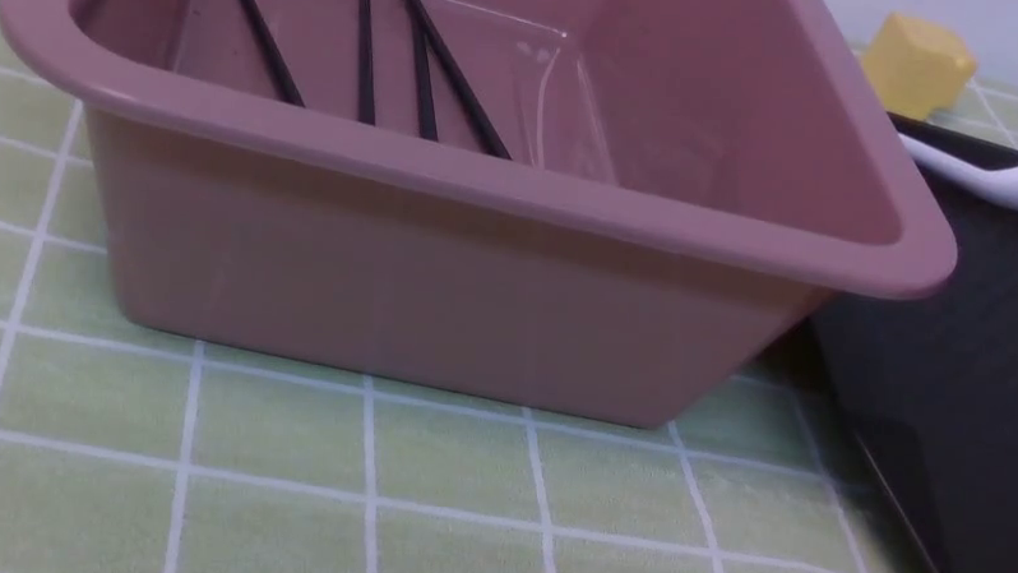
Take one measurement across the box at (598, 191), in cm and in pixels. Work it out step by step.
True span ≈ 20.8 cm
Opposite edges: (98, 191), (928, 191)
Span in pixels = 928 − 98 = 830 px
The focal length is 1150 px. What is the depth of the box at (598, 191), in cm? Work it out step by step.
Distance = focal length × true span ÷ span in pixels = 1150 × 20.8 ÷ 830 = 28.8 cm
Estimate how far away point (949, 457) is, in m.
0.36
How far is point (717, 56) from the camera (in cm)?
39.6
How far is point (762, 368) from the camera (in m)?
0.38
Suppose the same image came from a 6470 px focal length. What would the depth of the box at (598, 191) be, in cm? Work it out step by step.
Distance = focal length × true span ÷ span in pixels = 6470 × 20.8 ÷ 830 = 162.1 cm
